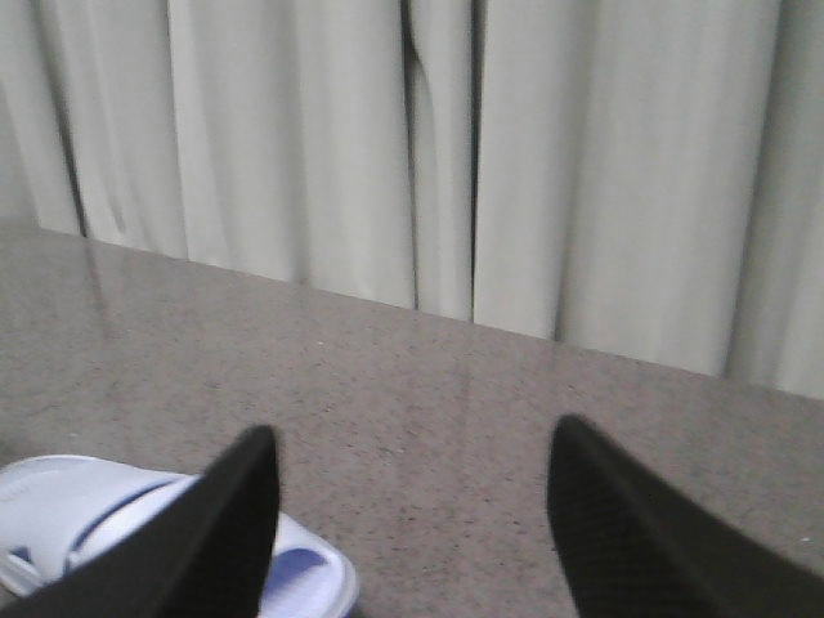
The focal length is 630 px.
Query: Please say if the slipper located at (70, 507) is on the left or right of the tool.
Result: Left.
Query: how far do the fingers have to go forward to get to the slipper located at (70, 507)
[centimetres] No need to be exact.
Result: 17 centimetres.
